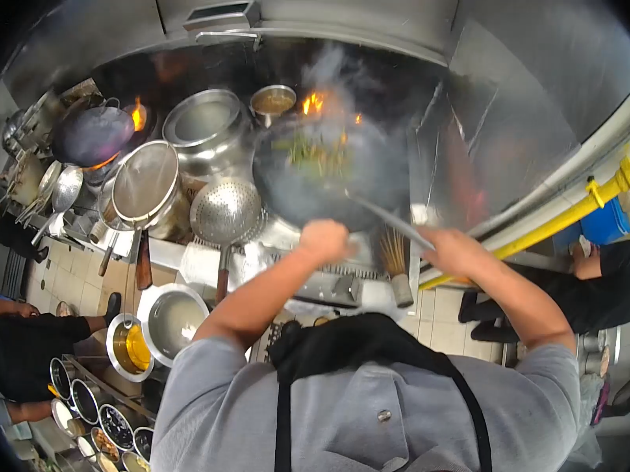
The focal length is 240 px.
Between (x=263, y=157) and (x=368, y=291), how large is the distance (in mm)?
465

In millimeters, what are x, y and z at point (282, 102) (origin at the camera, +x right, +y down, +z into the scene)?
(-136, -542, 869)

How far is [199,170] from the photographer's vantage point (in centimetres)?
84.4

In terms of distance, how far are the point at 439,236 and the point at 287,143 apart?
508mm

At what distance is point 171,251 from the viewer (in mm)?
686

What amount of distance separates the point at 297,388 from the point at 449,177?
2.178 feet

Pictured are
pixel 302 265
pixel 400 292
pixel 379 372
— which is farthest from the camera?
pixel 400 292

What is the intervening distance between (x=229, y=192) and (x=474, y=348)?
1.756 m

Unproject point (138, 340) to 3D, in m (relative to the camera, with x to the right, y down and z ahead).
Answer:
(-0.742, 0.424, 0.741)

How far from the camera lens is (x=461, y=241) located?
1.030 feet

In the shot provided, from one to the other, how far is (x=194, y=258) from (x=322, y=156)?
0.496 meters

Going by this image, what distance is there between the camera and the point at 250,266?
1.989 feet

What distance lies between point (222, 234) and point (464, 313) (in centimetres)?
152.3

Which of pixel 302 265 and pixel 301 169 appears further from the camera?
pixel 301 169

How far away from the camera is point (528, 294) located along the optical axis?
0.811 ft

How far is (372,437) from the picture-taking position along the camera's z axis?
0.137 m

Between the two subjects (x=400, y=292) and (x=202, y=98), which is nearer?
(x=400, y=292)

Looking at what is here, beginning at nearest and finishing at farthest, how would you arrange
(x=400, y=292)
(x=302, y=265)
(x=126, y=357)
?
(x=302, y=265)
(x=400, y=292)
(x=126, y=357)

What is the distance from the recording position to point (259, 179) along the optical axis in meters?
0.619

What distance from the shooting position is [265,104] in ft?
2.891

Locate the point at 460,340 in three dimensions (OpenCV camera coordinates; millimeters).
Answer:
(967, 689, 1291)

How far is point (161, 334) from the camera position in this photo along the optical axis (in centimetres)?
67.3
